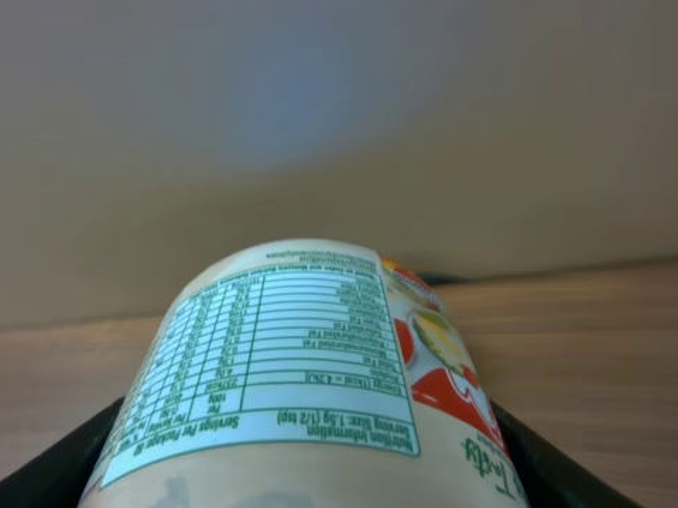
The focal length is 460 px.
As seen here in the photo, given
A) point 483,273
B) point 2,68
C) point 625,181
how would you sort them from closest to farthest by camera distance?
1. point 2,68
2. point 625,181
3. point 483,273

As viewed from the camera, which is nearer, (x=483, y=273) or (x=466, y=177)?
(x=466, y=177)

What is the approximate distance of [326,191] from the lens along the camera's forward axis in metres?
0.262

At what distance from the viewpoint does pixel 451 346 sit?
8.4cm

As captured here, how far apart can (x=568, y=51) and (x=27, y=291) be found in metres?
0.418

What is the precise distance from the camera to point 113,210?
0.286m

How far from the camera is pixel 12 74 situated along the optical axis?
21.1 centimetres

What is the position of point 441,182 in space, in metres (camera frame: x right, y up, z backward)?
(0.055, 0.039, -0.252)

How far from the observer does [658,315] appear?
10.32 inches

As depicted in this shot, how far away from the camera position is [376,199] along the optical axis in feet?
0.870

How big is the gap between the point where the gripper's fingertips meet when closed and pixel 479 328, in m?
0.214

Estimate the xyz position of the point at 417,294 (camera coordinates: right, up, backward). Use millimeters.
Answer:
(15, -8, -91)

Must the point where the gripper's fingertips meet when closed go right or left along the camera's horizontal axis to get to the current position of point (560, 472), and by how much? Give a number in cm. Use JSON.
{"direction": "right", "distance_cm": 3.8}

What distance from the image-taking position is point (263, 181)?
0.259 meters

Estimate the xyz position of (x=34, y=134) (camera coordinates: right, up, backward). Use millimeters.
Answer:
(-169, 66, -240)

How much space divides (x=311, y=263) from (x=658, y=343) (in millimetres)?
244

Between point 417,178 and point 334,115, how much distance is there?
5.9cm

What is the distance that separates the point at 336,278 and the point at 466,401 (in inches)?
1.18

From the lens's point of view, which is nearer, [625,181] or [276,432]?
[276,432]

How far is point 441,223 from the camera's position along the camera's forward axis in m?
0.278

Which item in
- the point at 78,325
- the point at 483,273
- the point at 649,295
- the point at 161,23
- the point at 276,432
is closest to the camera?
the point at 276,432

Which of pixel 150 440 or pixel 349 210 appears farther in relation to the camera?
pixel 349 210

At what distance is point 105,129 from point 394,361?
227 mm

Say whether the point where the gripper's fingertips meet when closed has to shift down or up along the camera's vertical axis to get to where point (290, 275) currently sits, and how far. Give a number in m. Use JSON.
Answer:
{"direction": "up", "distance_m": 0.031}

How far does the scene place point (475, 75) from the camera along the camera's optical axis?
20.2cm

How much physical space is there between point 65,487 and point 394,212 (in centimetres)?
23.0

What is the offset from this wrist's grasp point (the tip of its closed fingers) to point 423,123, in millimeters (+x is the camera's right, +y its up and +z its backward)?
(47, 97, -128)
